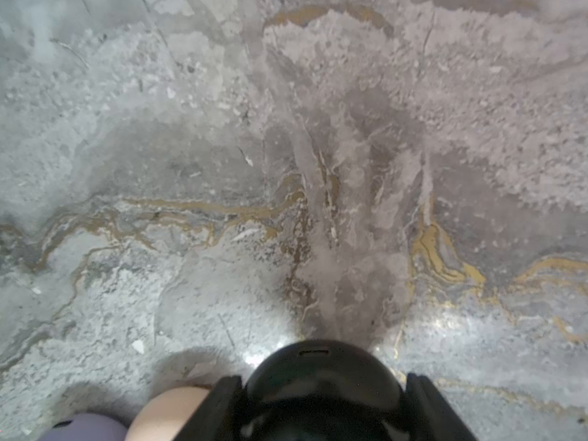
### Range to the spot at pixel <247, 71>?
From the viewpoint of this photo, the spot at pixel <247, 71> is 0.103m away.

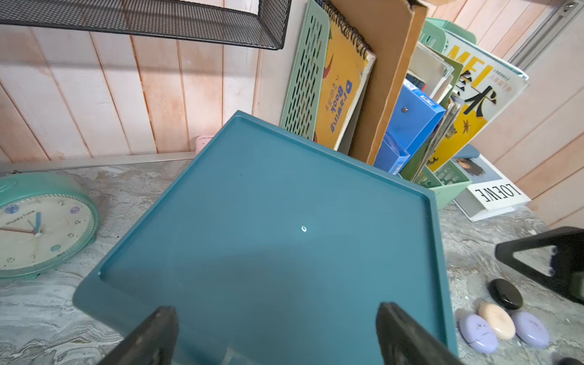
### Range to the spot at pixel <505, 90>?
From the viewpoint of this photo, the spot at pixel <505, 90> is 0.420m away.

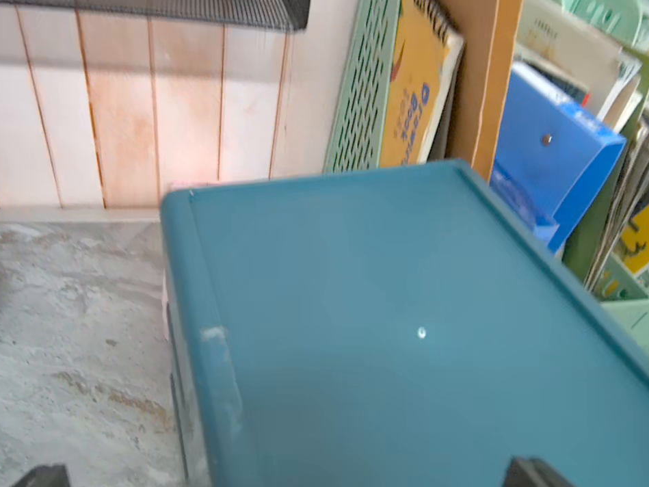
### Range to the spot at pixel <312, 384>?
From the viewpoint of this photo, the spot at pixel <312, 384> is 0.167m away.

